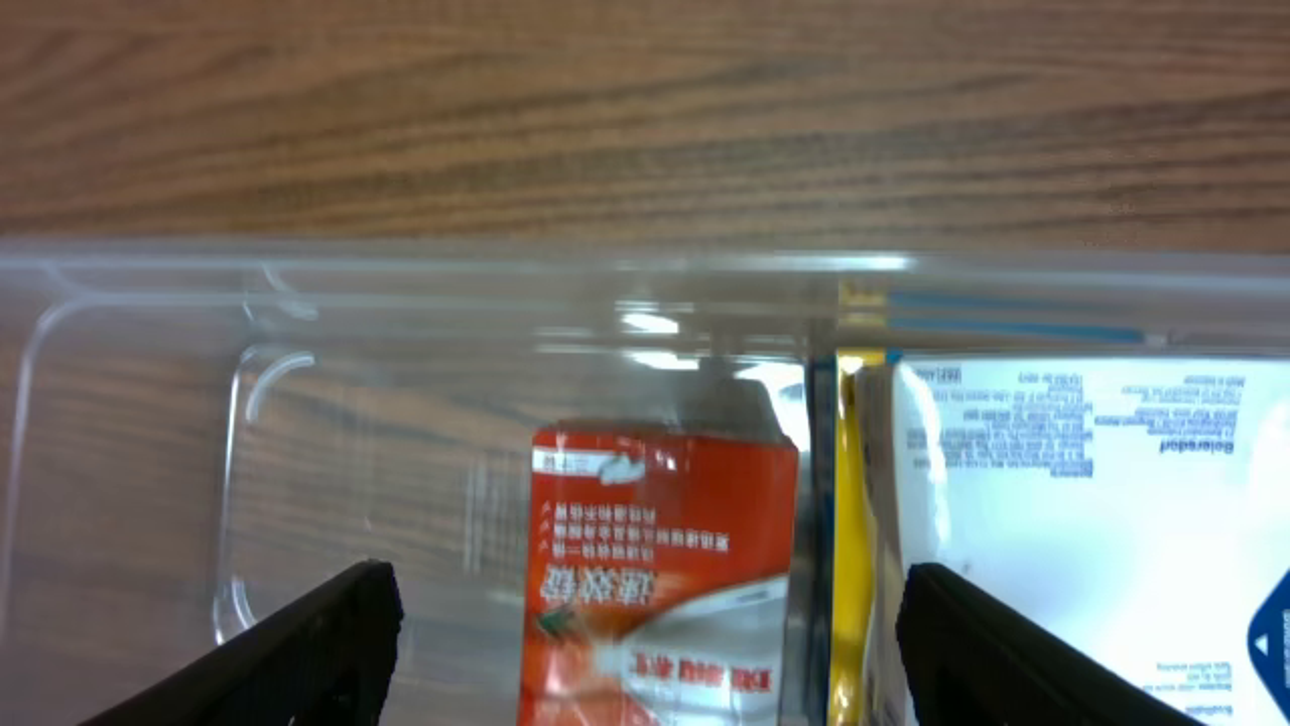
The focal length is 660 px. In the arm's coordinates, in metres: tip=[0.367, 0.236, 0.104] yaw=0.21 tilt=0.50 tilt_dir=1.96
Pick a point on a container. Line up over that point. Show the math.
Container: pixel (279, 400)
Going straight down, the gripper lands at: (669, 509)
Offset right in the image ≈ -0.138 m
Offset up in the image ≈ 0.028 m
Image right, in the arm's axes = (cos(yaw), sin(yaw)) = (cos(0.21), sin(0.21)) = (0.978, 0.208)
Image up, in the arm's axes = (-sin(yaw), cos(yaw)) = (-0.208, 0.978)
Move = offset right · image right + offset up · image up = -0.138 · (0.978, 0.208) + 0.028 · (-0.208, 0.978) = (-0.141, -0.001) m
Target = tip + move = (0.367, 0.236) + (-0.141, -0.001) = (0.226, 0.235) m
Distance to move = √((-0.141)² + (-0.001)²) = 0.141 m
Lined up before the move (within 0.02 m)? 0.141 ≥ 0.02, so no
